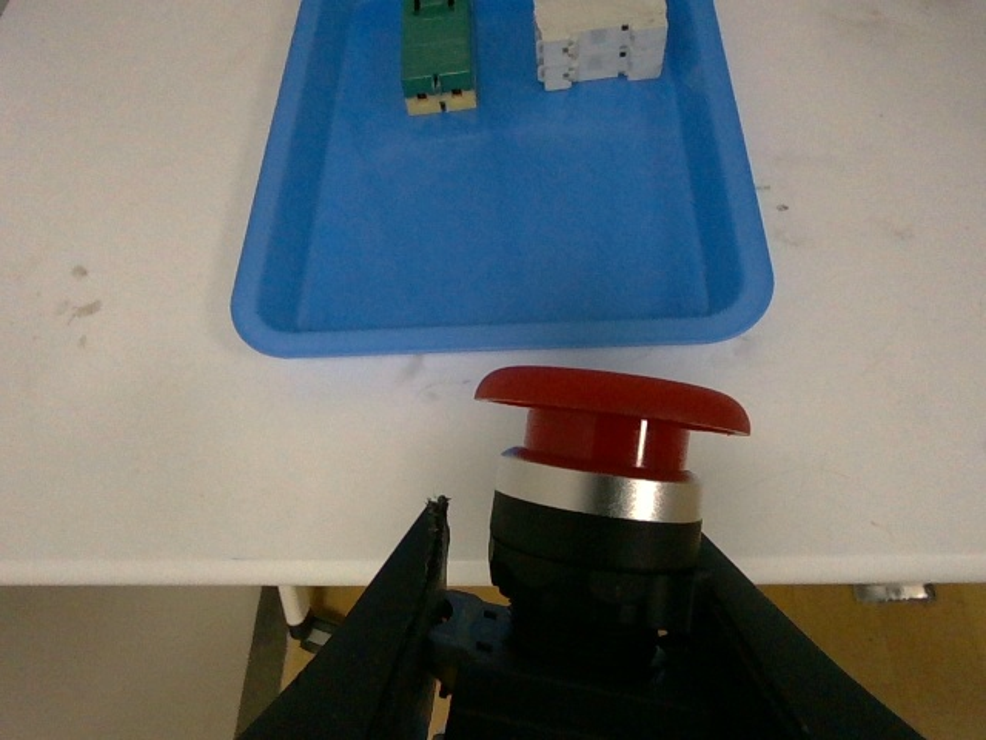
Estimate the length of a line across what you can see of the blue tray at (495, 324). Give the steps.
Physical size ≈ 26.5 cm
Opposite edges: (259, 178), (752, 178)
Size in the image = 752 − 259 = 493 px
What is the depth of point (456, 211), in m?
0.36
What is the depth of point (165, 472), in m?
0.31
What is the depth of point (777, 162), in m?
0.35
